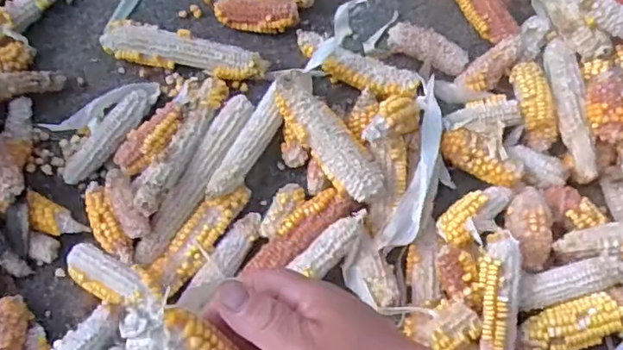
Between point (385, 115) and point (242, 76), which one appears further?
point (242, 76)

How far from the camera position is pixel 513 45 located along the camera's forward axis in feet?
2.008

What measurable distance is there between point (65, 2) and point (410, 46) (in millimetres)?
404

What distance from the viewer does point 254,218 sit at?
1.886 ft

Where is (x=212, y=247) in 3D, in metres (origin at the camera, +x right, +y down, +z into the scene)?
(-0.093, 0.069, 0.558)

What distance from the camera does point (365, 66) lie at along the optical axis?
2.018 ft

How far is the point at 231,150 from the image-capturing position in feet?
1.882

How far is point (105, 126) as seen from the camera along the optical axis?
60.2 cm

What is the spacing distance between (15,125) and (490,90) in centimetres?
49.5

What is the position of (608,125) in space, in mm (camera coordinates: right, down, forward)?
(280, -47, 556)

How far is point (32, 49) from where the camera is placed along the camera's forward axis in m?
0.670

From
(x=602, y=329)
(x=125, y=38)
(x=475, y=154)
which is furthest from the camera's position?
(x=125, y=38)

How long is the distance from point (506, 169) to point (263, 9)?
30.5 cm

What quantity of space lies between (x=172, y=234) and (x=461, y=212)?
27.4 centimetres

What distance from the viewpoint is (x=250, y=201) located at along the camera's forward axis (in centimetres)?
59.2

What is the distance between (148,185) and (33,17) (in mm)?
287

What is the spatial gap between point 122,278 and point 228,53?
256mm

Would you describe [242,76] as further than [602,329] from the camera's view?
Yes

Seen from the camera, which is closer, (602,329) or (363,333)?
(363,333)

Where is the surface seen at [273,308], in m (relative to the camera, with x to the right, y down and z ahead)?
(-0.018, 0.065, 0.288)

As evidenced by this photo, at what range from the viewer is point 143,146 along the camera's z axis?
588 mm

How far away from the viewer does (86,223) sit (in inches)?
23.11

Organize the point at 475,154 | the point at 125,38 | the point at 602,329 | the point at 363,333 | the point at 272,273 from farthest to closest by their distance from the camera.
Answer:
the point at 125,38 > the point at 475,154 > the point at 602,329 > the point at 272,273 > the point at 363,333
